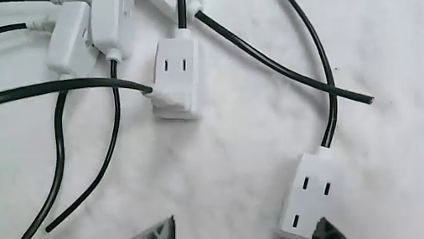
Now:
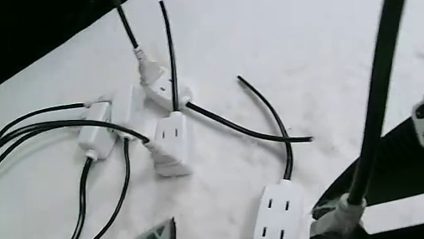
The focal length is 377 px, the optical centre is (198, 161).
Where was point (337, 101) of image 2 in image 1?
[406, 34]
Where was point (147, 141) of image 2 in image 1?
[149, 91]
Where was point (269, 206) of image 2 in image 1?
[304, 187]
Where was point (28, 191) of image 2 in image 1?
out of view
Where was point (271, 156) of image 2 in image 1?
[306, 105]
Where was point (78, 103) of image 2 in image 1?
out of view
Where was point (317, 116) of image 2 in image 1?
[375, 54]
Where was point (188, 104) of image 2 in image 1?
[198, 14]
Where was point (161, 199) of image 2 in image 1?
[161, 150]
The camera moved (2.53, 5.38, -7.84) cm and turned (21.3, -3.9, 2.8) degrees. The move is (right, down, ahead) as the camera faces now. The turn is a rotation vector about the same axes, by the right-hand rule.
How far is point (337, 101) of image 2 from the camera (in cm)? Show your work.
Match in image 1: (406, 34)
Lens distortion: small
Corrected for the turn = (406, 34) rotated by (-21.3, 3.9, -2.8) degrees = (425, 166)
Shift in x = 425 - 337 = 88 px
Pixels from centre = 425 - 198 = 227 px
Depth = (focal length * move right - pixels from centre * move ahead) / shift = (377 * 2.53 - 227 * (-7.84)) / 88 = (953.81 - (-1779.68)) / 88 = 2733.49 / 88 = 31.1 cm
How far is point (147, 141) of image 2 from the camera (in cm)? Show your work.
Match in image 1: (149, 91)
Lens distortion: small
Corrected for the turn = (149, 91) rotated by (-21.3, 3.9, -2.8) degrees = (175, 235)
Shift in y = 235 - 141 = 94 px
Pixels from centre = 235 - 161 = 74 px
Depth = (focal length * move down - pixels from centre * move ahead) / shift = (377 * 5.38 - 74 * (-7.84)) / 94 = (2028.26 - (-580.16)) / 94 = 2608.42 / 94 = 27.7 cm
